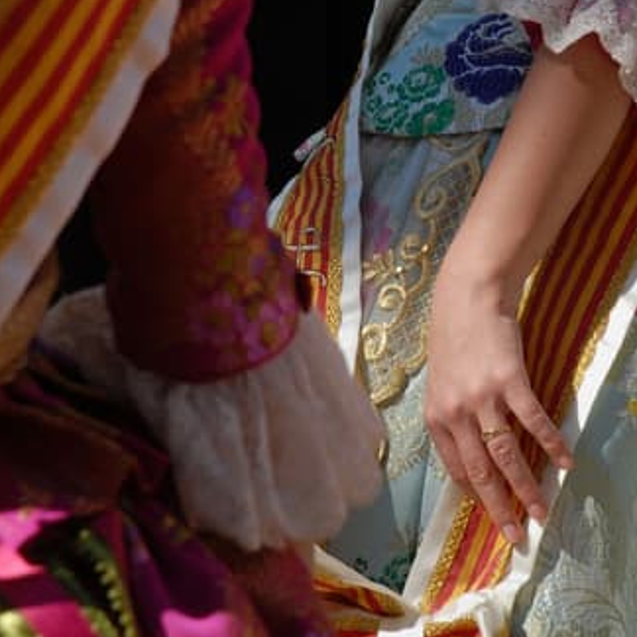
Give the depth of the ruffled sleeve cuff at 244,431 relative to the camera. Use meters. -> 1.881
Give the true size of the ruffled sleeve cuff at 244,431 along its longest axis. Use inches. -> 7.5
